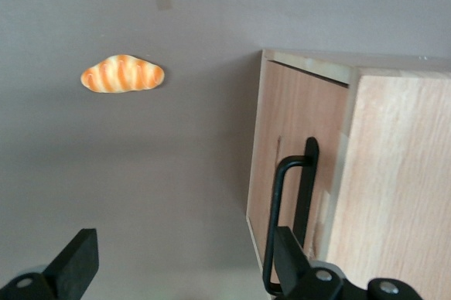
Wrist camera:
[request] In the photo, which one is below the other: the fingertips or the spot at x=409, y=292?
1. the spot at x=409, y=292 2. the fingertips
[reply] 1. the spot at x=409, y=292
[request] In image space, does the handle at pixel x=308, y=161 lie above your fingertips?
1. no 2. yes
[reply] 2. yes
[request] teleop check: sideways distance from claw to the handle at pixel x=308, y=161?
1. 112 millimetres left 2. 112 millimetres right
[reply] 2. 112 millimetres right
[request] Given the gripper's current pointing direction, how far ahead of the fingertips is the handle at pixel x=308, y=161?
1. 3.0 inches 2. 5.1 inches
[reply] 2. 5.1 inches
